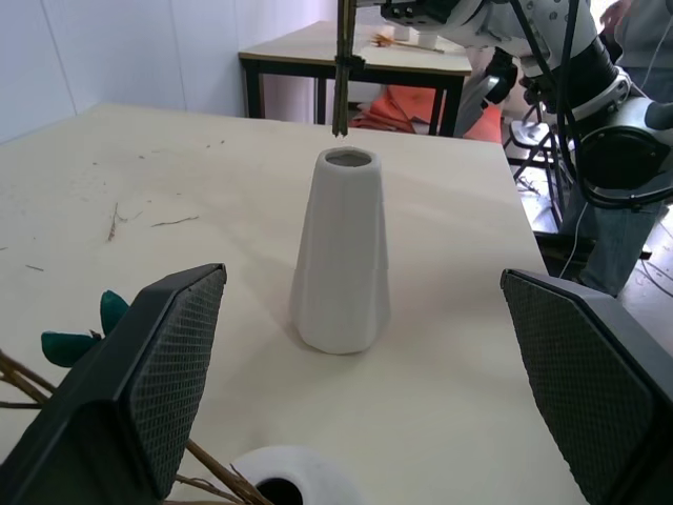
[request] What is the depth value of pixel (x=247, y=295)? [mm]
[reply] About 362 mm.
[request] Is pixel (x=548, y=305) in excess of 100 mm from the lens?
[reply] No.
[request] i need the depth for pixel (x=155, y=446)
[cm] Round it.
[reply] About 7 cm.
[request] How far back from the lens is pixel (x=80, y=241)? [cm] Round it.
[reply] About 43 cm.
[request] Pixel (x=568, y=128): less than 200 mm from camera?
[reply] No.
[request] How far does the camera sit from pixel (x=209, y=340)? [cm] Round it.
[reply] About 9 cm.
